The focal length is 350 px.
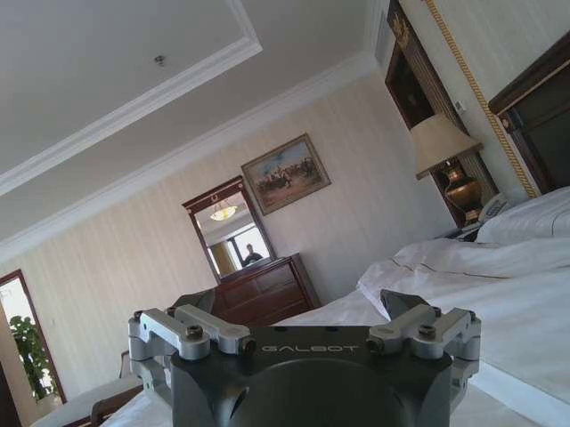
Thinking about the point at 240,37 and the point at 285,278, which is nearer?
the point at 240,37

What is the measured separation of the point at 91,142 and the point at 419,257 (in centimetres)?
285.0

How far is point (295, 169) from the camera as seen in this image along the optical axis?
3697 millimetres

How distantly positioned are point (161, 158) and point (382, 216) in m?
2.486

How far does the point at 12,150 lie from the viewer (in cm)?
284.3

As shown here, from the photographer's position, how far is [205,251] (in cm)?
380.1

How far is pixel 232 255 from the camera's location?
375.7 centimetres

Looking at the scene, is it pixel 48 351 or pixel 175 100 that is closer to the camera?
pixel 175 100

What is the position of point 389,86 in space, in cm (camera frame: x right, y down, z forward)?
(107.4, -127.2, 343.4)

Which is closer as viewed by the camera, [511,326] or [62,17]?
[511,326]

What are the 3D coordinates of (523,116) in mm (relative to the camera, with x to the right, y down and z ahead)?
(1112, -452, 1588)

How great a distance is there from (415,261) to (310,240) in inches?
89.64

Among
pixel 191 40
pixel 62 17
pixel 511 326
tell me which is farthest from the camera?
pixel 191 40

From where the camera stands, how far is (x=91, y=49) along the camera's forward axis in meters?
2.219

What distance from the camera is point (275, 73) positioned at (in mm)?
3267

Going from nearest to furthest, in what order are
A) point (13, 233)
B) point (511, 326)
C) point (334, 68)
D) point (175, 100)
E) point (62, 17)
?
point (511, 326), point (62, 17), point (175, 100), point (334, 68), point (13, 233)

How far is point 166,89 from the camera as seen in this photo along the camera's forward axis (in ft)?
9.514

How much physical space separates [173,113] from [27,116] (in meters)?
1.092

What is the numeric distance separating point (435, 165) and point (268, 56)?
1.700 m

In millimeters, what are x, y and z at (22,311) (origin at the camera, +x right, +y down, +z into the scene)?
(-3268, 1226, 4379)

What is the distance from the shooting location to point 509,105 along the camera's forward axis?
63.40 inches

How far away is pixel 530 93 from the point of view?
4.837 ft

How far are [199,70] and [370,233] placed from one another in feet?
7.211
